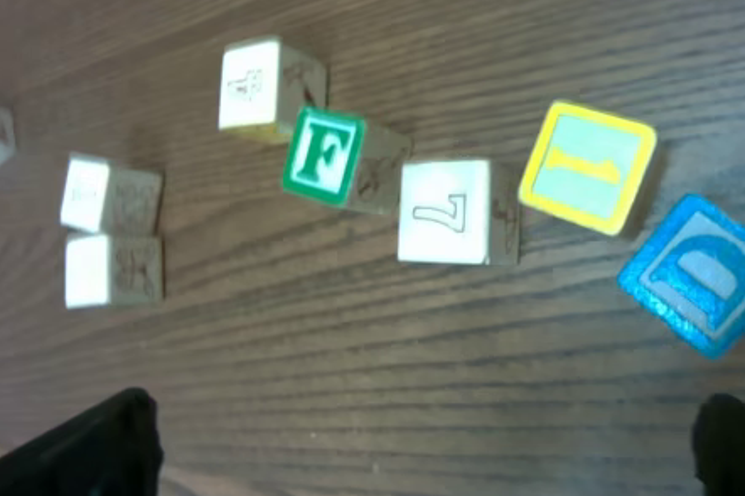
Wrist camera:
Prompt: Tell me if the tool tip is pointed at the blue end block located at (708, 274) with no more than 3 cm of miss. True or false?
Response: False

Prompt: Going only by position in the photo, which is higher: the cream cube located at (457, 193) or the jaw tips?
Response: The cream cube located at (457, 193)

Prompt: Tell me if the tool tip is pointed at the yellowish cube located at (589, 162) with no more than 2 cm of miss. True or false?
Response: False

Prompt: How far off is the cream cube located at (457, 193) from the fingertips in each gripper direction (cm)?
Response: Right by 0.5 cm, then up by 1.1 cm, then forward by 7.8 cm

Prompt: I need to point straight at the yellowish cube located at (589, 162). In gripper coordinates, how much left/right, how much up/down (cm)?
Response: Right by 3.9 cm, then up by 2.5 cm

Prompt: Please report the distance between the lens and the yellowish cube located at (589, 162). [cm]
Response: ~14.4 cm

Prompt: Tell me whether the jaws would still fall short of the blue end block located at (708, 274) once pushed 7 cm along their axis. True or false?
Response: False

